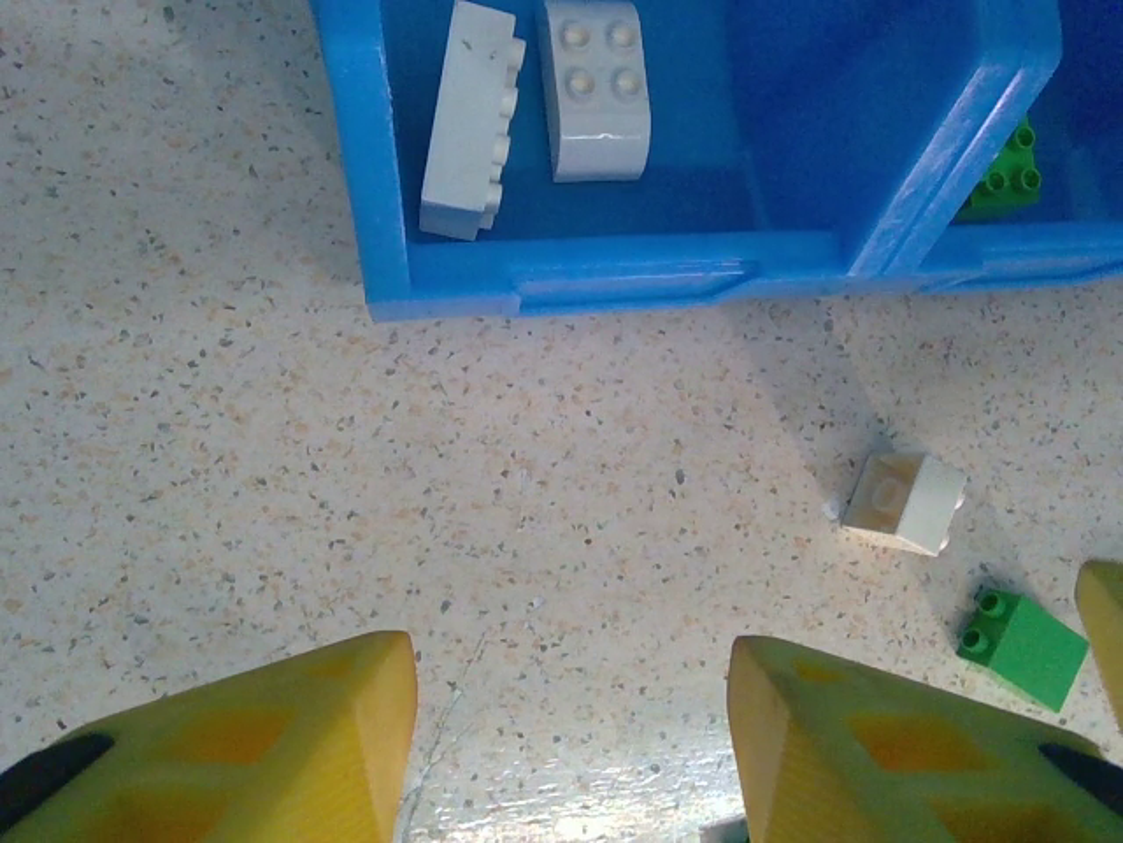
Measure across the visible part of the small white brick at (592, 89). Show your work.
Real span ~ 3.4 cm
Opposite edges: (544, 94), (645, 85)
Span in pixels = sqrt((645 - 544)**2 + (94 - 85)**2) = 101 px
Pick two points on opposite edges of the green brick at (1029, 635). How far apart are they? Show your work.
Real span ~ 3.0 cm
Opposite edges: (1005, 678), (1043, 611)
Span in pixels = sqrt((1043 - 1005)**2 + (678 - 611)**2) = 77 px
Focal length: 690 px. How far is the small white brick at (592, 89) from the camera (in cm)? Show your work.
Distance = focal length * real span / span in pixels = 690 * 3.4 / 101 = 23.2 cm
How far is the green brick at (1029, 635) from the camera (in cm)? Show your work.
Distance = focal length * real span / span in pixels = 690 * 3.0 / 77 = 26.9 cm
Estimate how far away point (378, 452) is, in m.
0.230
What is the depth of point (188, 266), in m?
0.221
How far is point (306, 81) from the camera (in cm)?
23.1
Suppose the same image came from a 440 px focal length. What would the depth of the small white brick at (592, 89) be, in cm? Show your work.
Distance = focal length * real span / span in pixels = 440 * 3.4 / 101 = 14.8 cm
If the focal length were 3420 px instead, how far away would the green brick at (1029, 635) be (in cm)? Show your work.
Distance = focal length * real span / span in pixels = 3420 * 3.0 / 77 = 133.2 cm
